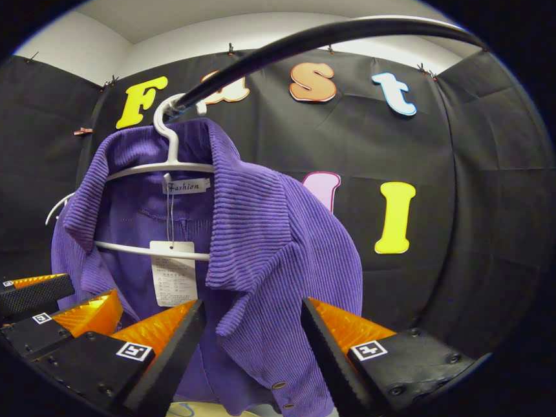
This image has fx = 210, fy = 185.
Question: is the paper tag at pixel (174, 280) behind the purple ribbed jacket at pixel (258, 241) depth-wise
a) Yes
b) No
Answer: a

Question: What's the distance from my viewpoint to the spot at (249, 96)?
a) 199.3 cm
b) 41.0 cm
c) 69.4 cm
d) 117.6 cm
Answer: c

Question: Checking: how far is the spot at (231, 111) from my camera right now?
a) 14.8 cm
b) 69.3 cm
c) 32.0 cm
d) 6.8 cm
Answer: b

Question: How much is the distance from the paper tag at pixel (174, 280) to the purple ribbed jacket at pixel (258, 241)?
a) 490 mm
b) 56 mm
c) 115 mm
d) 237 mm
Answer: c

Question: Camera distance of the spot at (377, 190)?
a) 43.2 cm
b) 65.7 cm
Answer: b

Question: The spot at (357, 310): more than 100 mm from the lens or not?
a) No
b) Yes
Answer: b

